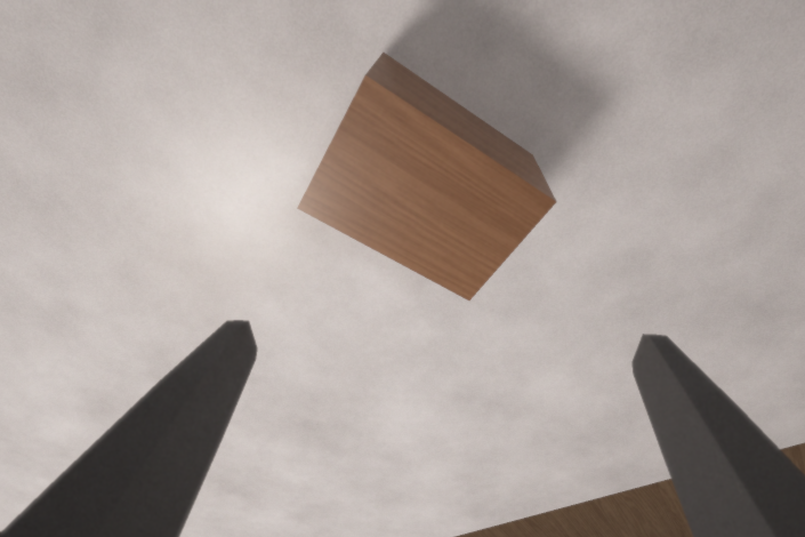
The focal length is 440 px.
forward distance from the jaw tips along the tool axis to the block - 7 centimeters.
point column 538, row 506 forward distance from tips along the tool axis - 11 centimeters.
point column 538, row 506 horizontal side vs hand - Right.
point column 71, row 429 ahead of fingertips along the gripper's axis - 10 centimeters.
